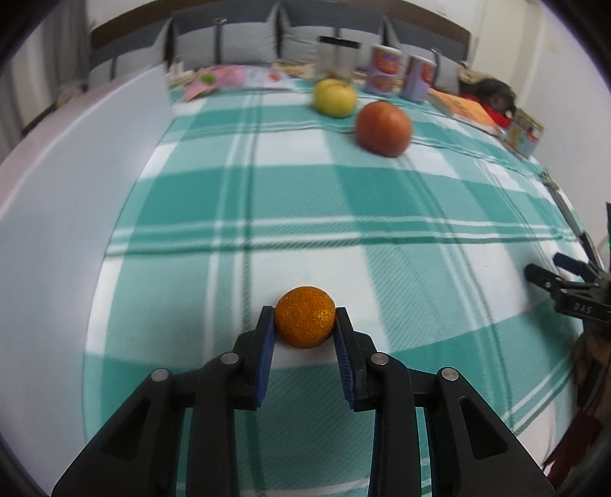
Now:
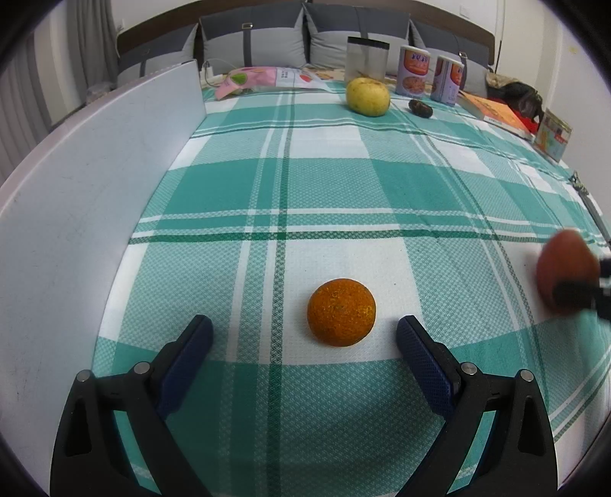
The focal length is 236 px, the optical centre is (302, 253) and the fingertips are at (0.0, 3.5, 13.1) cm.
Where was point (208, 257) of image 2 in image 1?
[180, 271]
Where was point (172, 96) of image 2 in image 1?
[140, 103]
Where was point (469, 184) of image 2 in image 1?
[432, 187]
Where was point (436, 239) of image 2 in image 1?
[396, 245]
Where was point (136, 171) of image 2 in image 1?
[107, 184]
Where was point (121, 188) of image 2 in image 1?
[94, 204]
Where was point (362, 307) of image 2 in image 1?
[317, 312]
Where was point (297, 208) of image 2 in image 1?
[262, 219]
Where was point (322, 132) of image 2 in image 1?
[288, 137]
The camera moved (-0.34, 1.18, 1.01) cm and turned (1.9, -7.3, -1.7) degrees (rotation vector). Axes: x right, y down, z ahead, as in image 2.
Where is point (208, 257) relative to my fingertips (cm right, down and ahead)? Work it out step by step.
Match in image 1: (180, 271)
Lens distortion: large, but it mostly cancels out here
Corrected for the turn = (180, 271) rotated by (-1.9, 7.3, 1.7) degrees = (215, 275)
Parallax in y = 275 − 257 = 18 px
Pixels from centre = 275 − 253 = 22 px
Depth = (focal length × move down − pixels from centre × move ahead) ÷ parallax = (236 × 1.18 − 22 × 1.01) ÷ 18 = (278.48 − 22.22) ÷ 18 = 256.26 ÷ 18 = 14.2 cm
Right of the camera ≈ -6.0 cm
Down from the camera ≈ 0.3 cm
From the fingertips = (right, down, depth) − fingertips = (-6.0, 0.3, 14.2) − (0.0, 3.5, 13.1) = (-6.0, -3.2, 1.1) cm
Between the fingers? no
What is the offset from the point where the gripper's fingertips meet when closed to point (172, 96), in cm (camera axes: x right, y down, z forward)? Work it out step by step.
Match in image 1: (140, 103)
Lens distortion: too large to triangulate
Depth by eye ≈ 19.3 cm
Right of the camera ≈ -14.8 cm
Down from the camera ≈ -17.8 cm
From the fingertips = (right, down, depth) − fingertips = (-14.8, -17.8, 19.3) − (0.0, 3.5, 13.1) = (-14.8, -21.3, 6.2) cm
Between the fingers? no
